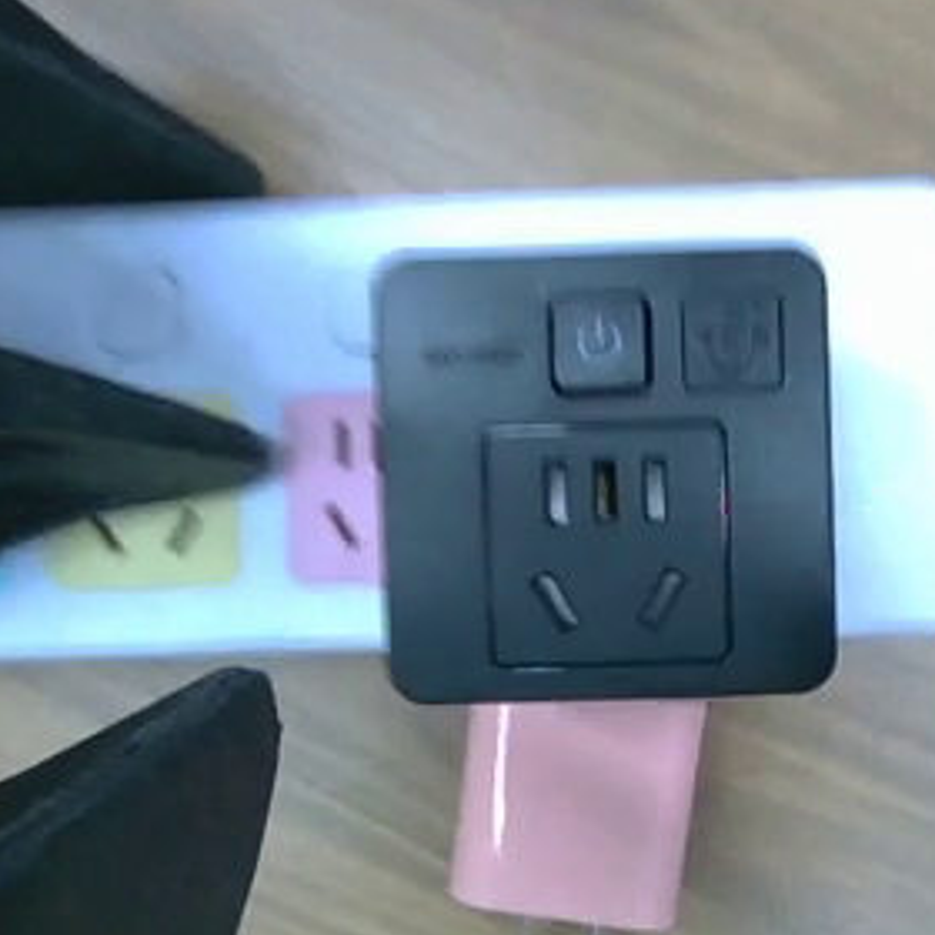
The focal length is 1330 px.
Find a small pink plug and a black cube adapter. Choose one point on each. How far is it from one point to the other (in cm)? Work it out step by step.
Small pink plug: at (579, 789), depth ≈ 23.4 cm
Black cube adapter: at (609, 482), depth ≈ 17.2 cm
Difference in the image plane ≈ 5.3 cm
Depth difference = 23.4 − 17.2 = 6.2 cm
Straight-line distance = √(difference in the image plane² + depth difference²) = √(5.3² + 6.2²) = 8.2 cm
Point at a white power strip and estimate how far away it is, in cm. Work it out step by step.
Location: (232, 305)
Edge pixels: (268, 205), (283, 652)
Apparent span = √((283 − 268)² + (652 − 205)²) = 447 px
Physical span ≈ 7.8 cm
Depth = focal length × physical span / apparent span = 1330 × 7.8 / 447 = 23.2 cm
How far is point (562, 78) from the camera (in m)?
0.258
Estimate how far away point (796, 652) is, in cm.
17.3
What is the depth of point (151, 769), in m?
0.117
